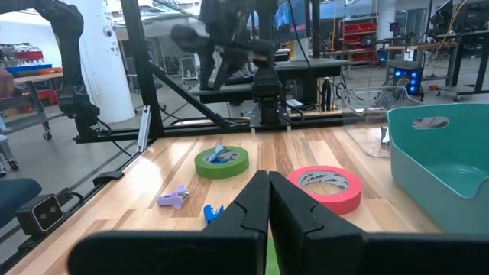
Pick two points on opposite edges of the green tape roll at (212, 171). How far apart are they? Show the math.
Real span ~ 11.1 cm
Opposite edges: (196, 166), (248, 159)
Span in pixels = sqrt((248 - 196)**2 + (166 - 159)**2) = 52 px
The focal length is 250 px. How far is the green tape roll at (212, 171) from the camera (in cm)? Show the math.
Distance = focal length * real span / span in pixels = 250 * 11.1 / 52 = 53.4 cm
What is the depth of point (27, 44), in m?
3.864
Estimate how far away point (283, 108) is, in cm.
80.3
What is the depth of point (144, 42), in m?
0.699
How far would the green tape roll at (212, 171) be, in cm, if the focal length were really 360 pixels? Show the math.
Distance = focal length * real span / span in pixels = 360 * 11.1 / 52 = 76.8 cm
